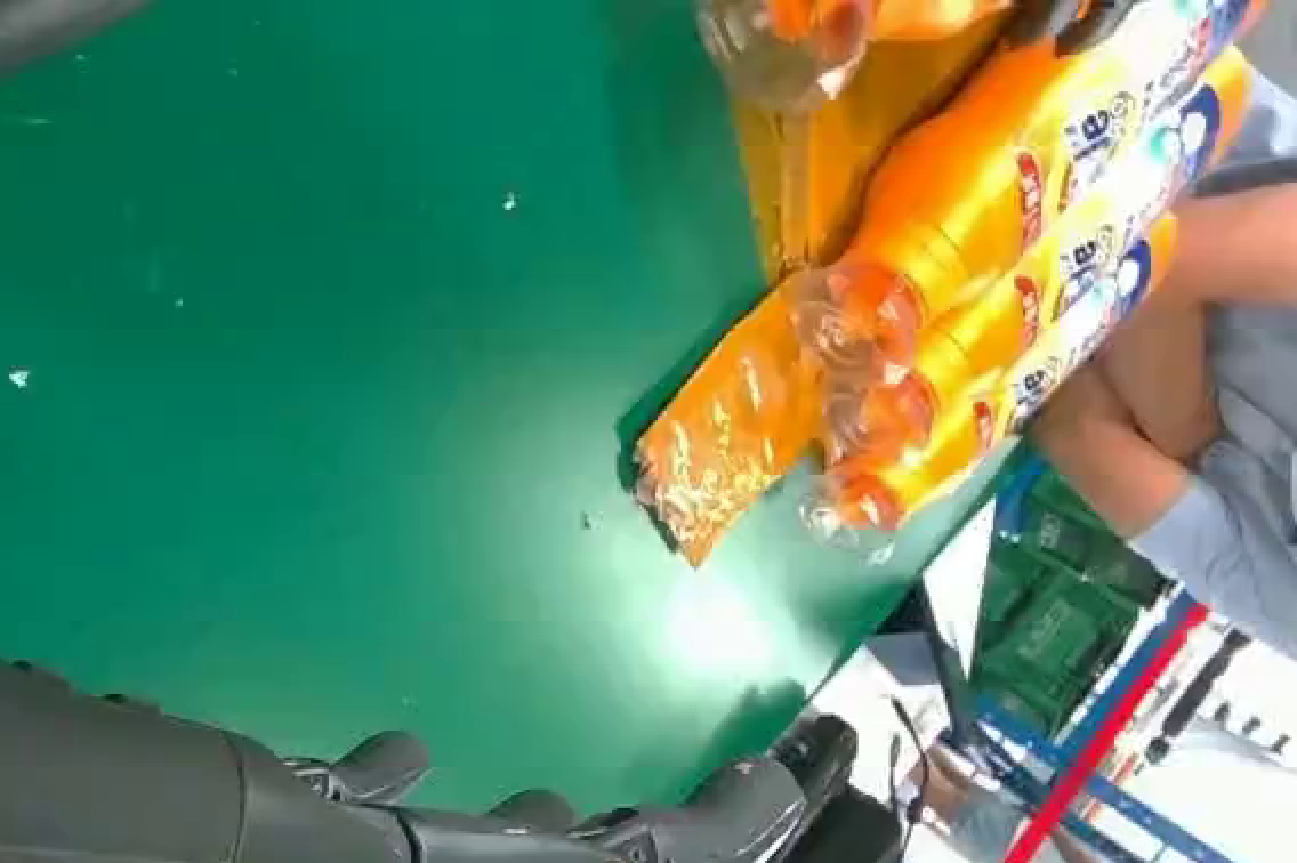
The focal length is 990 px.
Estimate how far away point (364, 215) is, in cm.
29.6
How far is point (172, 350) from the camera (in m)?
0.28
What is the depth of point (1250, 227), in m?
0.61
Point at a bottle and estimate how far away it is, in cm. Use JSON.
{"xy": [987, 172], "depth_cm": 42.9}
